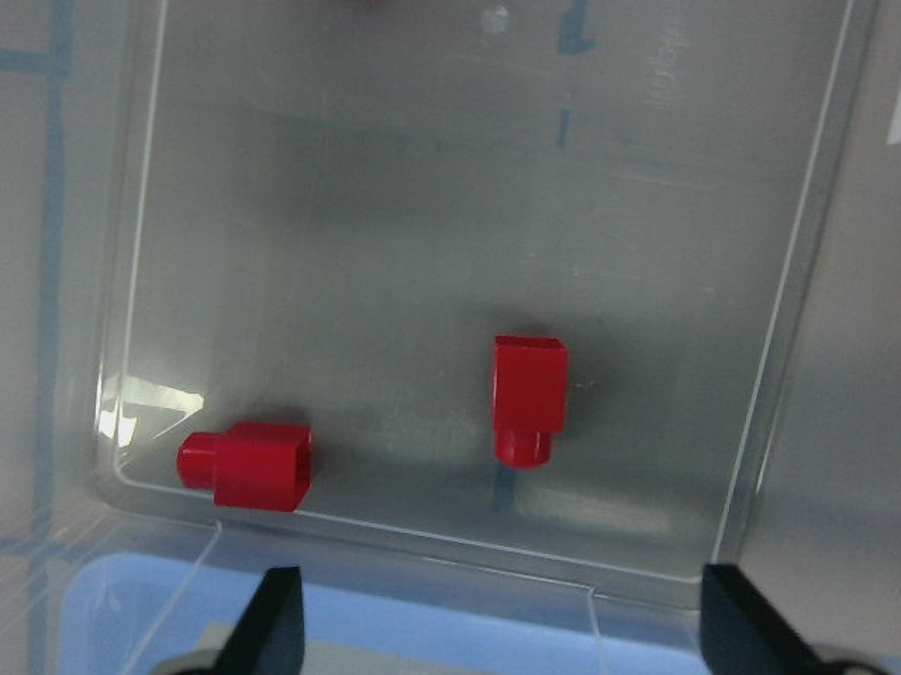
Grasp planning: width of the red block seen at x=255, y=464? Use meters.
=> 0.038 m
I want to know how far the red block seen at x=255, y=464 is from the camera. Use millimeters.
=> 290 mm
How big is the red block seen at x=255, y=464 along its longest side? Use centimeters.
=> 5.9 cm
